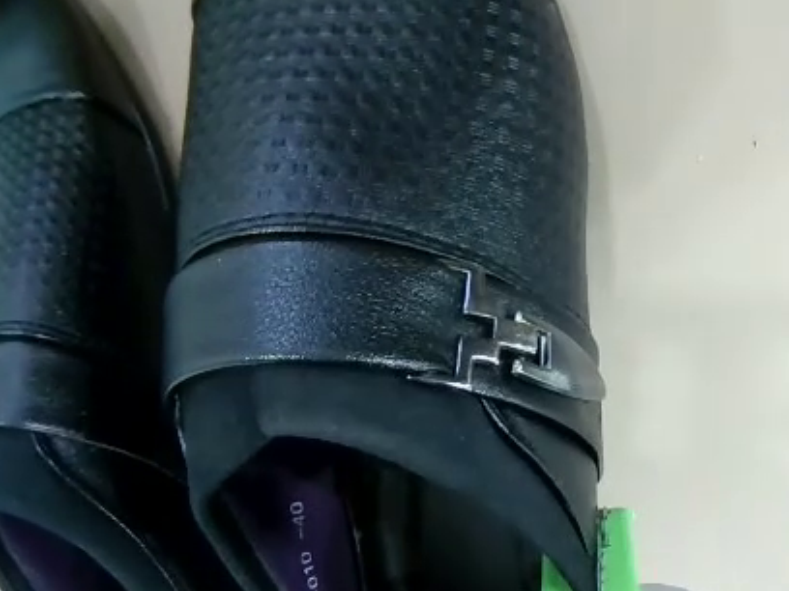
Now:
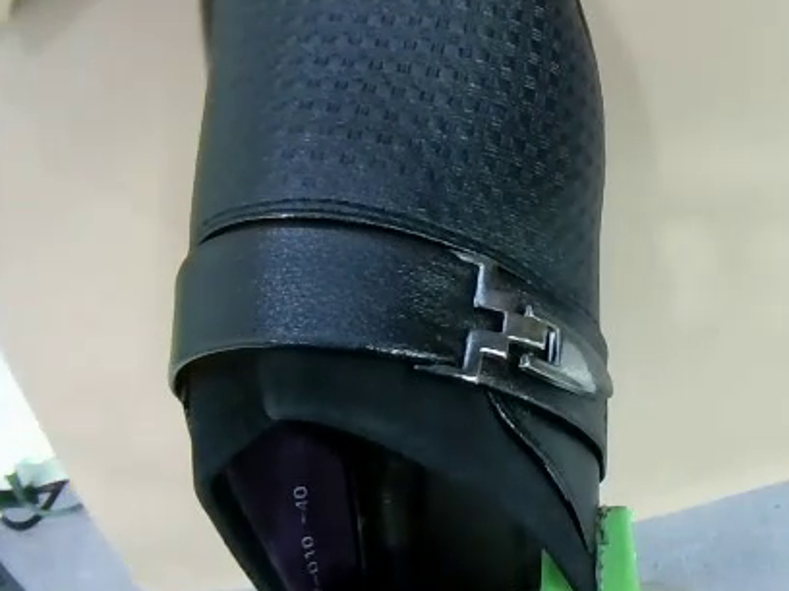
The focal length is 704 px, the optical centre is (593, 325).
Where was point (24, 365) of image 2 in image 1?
out of view
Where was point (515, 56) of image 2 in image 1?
moved
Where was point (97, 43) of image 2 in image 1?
out of view
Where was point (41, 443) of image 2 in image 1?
out of view
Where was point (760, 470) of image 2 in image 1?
out of view
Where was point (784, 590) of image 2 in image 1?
out of view
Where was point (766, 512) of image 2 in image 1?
out of view
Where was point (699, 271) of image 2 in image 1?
[620, 462]
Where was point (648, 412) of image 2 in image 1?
out of view
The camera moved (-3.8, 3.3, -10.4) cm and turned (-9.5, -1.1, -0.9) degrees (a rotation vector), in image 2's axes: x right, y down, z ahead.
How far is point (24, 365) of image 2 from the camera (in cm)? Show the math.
Same point in image 1: out of view, so can't triangulate
Depth ≈ 36.1 cm
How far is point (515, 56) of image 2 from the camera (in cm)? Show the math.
Same point in image 1: it moved, so can't triangulate
Depth ≈ 12.3 cm
